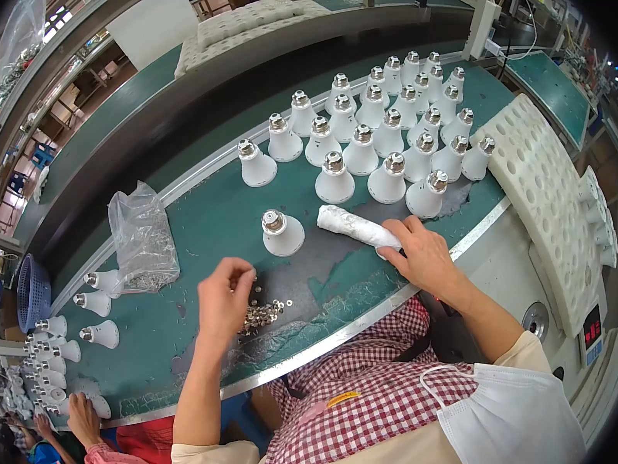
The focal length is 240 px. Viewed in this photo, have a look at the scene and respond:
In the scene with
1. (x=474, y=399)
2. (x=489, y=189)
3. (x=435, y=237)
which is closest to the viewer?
(x=474, y=399)

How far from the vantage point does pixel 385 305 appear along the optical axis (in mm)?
324

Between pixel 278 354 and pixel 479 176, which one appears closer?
pixel 278 354

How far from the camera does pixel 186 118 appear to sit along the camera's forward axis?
20.37 inches

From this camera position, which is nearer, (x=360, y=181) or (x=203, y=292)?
(x=203, y=292)

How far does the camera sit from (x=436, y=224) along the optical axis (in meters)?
0.35

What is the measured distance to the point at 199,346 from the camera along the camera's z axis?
23.9 cm

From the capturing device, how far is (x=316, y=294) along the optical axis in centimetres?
34.1

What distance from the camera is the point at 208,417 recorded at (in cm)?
21.5

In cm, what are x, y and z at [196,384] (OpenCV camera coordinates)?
(-13.4, 18.5, 22.1)

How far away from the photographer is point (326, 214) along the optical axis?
33.8 cm

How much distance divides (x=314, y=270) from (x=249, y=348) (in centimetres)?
15.7

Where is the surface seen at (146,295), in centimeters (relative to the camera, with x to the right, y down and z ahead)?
(-31.1, 12.2, 36.6)

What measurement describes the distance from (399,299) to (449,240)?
0.13m

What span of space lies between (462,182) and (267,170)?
357 mm

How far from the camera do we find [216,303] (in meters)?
0.25

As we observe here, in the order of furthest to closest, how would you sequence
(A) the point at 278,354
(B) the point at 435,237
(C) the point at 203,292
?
(A) the point at 278,354 → (B) the point at 435,237 → (C) the point at 203,292

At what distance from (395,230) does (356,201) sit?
0.10 meters

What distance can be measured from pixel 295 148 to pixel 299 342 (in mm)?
322

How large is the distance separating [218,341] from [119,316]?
323mm

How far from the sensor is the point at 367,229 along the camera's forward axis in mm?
329

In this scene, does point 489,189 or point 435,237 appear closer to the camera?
point 435,237

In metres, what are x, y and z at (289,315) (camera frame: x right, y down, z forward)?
(-0.028, 0.123, 0.335)
